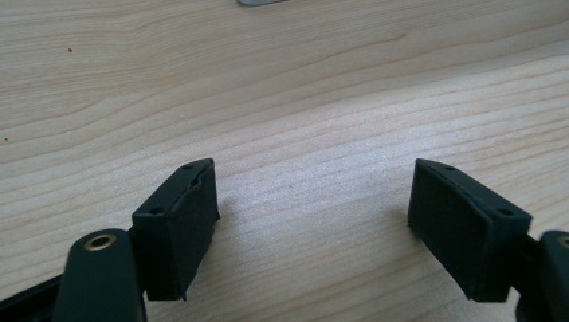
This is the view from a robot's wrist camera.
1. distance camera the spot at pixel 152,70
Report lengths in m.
Close to 0.144 m.
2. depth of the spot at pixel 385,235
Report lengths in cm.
Approximately 10.3 cm.
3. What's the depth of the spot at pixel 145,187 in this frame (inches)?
It's roughly 4.4 in from the lens.
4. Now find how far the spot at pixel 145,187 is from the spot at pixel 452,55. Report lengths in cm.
My estimate is 15.8 cm.
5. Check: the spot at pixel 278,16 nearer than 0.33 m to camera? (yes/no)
Yes.
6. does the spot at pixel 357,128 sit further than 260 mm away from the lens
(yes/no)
No.
